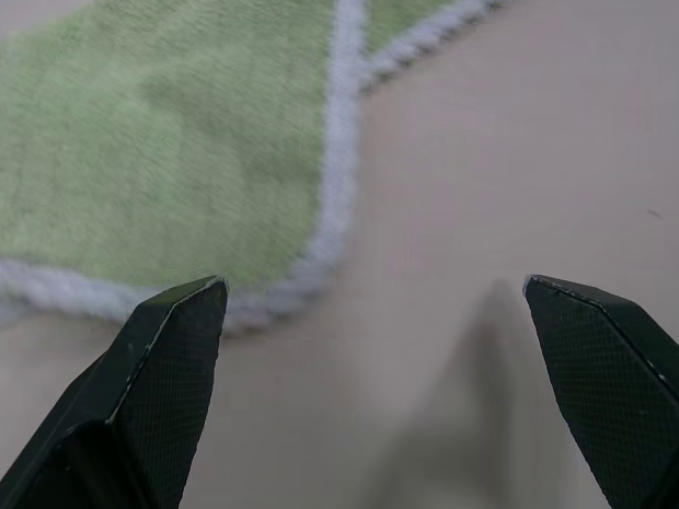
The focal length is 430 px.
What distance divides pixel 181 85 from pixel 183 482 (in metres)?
0.114

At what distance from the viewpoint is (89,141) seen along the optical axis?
5.47 inches

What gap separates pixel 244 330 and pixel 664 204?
0.372 ft

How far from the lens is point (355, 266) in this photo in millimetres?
120

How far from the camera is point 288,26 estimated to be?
138 millimetres

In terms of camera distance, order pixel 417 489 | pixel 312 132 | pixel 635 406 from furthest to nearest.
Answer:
pixel 312 132
pixel 417 489
pixel 635 406

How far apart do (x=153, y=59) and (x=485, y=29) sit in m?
0.108

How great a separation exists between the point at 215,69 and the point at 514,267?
10.8 cm

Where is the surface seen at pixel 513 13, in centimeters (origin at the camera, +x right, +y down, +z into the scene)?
(5.4, -7.5, 13.3)

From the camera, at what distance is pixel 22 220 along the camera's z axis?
0.452 ft

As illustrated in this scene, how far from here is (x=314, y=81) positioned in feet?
0.442

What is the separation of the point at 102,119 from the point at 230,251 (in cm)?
6.5

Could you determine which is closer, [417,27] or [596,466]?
[596,466]

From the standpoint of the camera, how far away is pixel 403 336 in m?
0.115

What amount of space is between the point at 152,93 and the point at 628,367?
0.145 m

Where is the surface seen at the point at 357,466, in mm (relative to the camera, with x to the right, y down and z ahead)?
(4, 53, 106)

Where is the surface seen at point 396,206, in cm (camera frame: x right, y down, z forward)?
(1.6, -1.4, 12.3)

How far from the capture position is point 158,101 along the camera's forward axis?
13.7cm

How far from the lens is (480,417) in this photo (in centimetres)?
10.5

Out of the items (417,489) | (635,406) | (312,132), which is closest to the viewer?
(635,406)

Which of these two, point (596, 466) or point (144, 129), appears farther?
point (144, 129)

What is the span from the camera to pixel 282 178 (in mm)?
129
